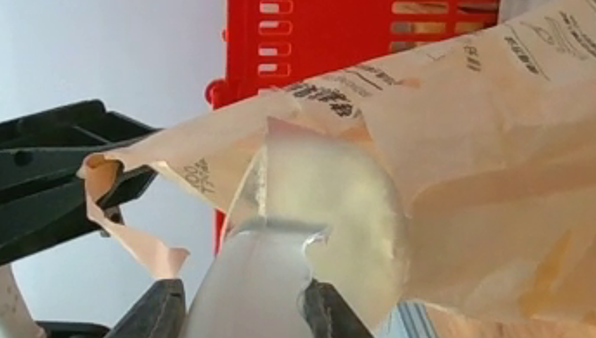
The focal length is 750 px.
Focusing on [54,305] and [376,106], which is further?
[54,305]

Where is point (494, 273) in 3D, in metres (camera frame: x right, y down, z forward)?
(0.064, 0.034, 0.249)

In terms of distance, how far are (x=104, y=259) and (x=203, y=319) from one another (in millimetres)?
963

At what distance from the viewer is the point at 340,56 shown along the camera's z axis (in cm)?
57.3

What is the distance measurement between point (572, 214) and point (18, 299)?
0.49 m

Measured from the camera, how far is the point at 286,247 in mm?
154

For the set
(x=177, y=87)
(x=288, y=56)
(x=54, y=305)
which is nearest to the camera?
(x=288, y=56)

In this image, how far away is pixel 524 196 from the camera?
240 millimetres

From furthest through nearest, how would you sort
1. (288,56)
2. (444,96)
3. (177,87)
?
(177,87) → (288,56) → (444,96)

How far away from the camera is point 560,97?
0.805 ft

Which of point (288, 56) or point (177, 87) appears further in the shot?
point (177, 87)

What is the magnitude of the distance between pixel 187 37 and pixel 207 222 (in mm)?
257

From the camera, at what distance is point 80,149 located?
36.9cm

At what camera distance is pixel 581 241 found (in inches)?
9.84

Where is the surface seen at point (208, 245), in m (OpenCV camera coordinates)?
(-0.128, 0.109, 1.045)

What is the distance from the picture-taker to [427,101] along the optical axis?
247 mm

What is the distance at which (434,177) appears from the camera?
23.1cm

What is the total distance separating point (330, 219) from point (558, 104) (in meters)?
0.11

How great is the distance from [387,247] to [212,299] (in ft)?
0.20

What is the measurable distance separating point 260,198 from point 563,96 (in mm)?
123

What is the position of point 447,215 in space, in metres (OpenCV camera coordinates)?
(0.046, 0.015, 0.234)

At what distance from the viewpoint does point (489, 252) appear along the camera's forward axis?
0.803ft
